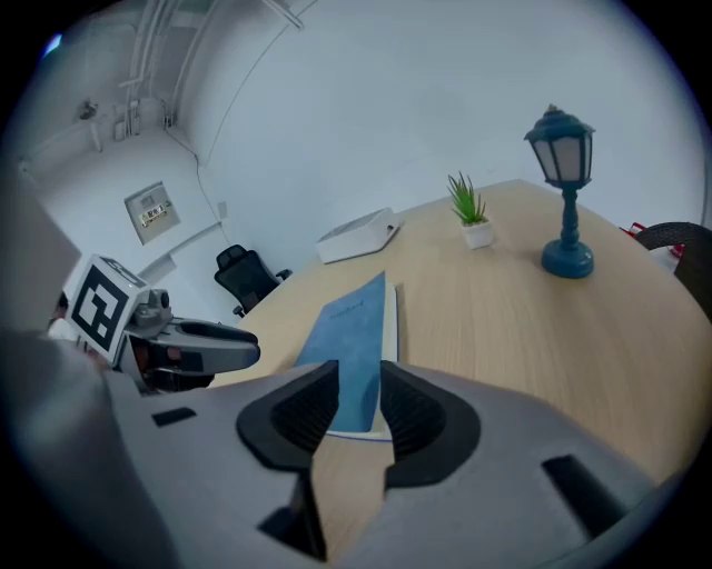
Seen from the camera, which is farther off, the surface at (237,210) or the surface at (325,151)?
the surface at (237,210)
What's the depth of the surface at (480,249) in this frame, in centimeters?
26.0 cm
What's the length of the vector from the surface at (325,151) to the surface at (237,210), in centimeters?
123.4 cm
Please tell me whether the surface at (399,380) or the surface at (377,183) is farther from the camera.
the surface at (377,183)
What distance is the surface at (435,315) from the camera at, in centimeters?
19.8 cm
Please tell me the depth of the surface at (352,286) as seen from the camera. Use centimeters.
37.0 cm
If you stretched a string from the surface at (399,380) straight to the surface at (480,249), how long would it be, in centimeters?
28.9 cm
